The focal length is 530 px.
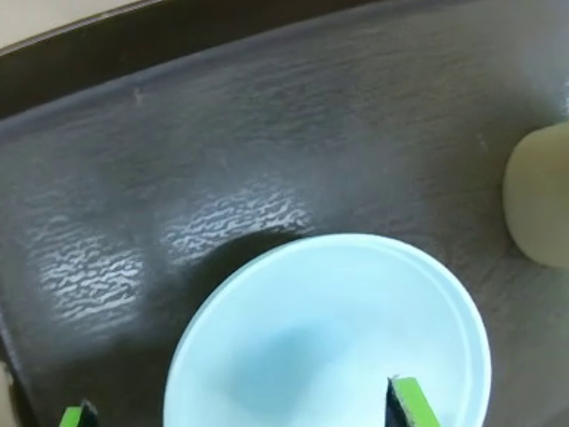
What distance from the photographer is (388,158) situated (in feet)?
0.779

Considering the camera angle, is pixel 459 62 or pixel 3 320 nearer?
pixel 3 320

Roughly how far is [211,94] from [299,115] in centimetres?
3.9

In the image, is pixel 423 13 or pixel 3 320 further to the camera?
pixel 423 13

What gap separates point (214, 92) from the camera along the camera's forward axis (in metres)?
0.207

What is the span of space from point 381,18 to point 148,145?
12.4 centimetres

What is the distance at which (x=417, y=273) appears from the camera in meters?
0.173

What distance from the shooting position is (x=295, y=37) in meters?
0.220

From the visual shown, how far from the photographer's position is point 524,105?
27.3 centimetres

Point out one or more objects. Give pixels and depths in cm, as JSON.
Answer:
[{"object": "bowl", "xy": [326, 387], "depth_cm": 17.7}]

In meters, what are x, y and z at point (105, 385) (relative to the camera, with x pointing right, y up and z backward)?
(-0.068, -0.067, -0.193)

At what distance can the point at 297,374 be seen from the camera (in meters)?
0.174

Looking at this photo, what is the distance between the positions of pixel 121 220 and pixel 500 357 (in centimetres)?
20.6

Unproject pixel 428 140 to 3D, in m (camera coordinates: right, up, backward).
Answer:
(0.068, 0.034, -0.246)

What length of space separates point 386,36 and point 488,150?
7.9cm

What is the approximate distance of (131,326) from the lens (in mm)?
196

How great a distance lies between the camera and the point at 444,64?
0.251 metres
